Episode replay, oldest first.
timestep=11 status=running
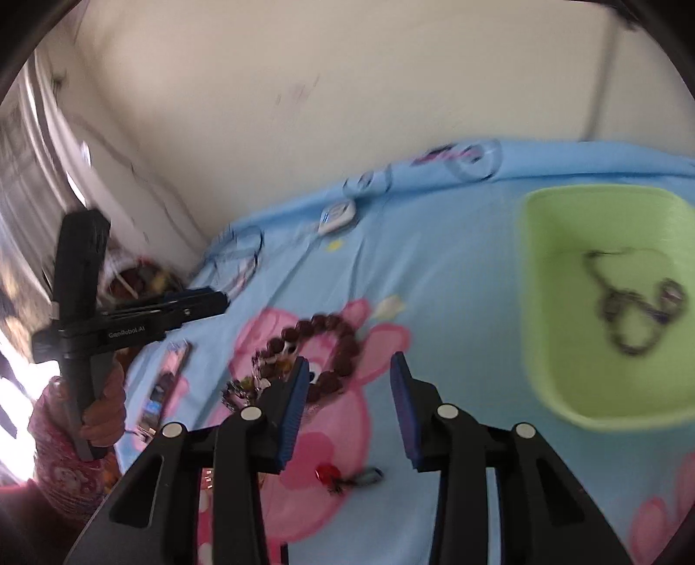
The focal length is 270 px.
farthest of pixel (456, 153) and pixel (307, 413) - Pixel (456, 153)
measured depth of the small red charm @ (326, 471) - 14.3 centimeters
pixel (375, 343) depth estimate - 20.5 centimeters
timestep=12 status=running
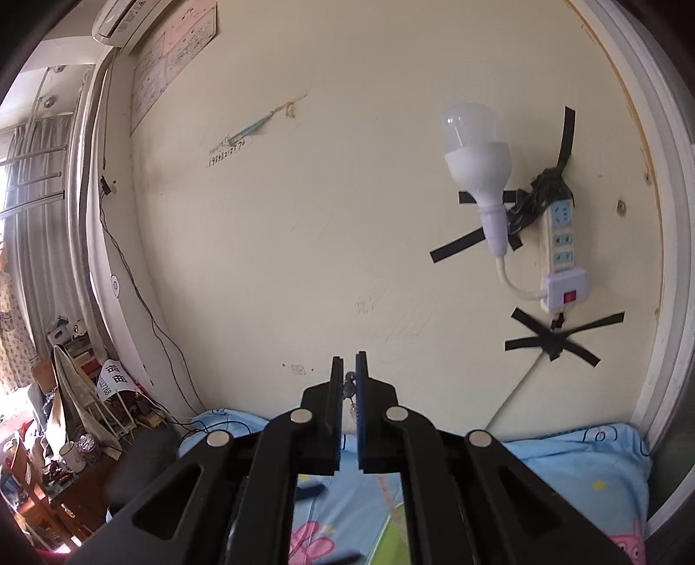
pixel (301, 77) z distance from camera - 35.1 centimeters
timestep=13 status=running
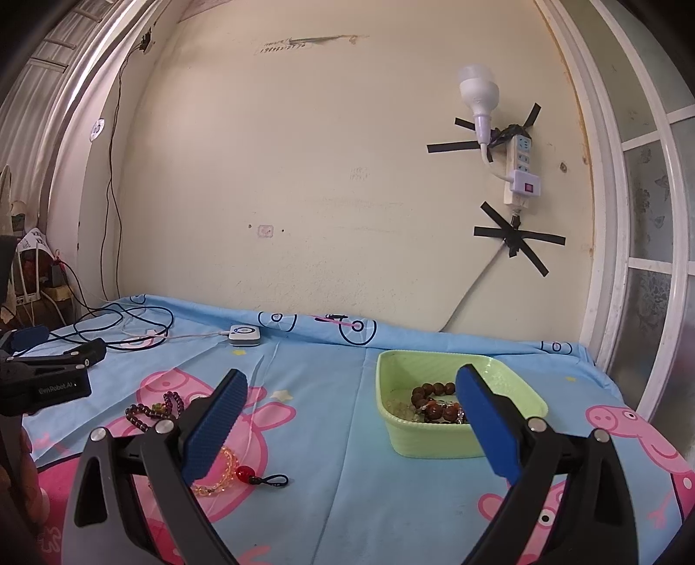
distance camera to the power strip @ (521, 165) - 38.9 centimeters
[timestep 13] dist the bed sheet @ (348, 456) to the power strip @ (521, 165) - 54.6 centimeters
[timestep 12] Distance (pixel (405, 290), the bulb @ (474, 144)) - 24.5 centimeters
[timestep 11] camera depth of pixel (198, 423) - 23.5 centimeters
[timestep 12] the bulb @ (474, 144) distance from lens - 21.5 centimeters
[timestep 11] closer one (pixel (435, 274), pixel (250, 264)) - Pixel (435, 274)
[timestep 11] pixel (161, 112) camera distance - 39.0 centimeters
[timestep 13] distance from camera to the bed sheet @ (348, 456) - 21.1 centimeters
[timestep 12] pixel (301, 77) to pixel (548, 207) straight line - 44.5 centimeters
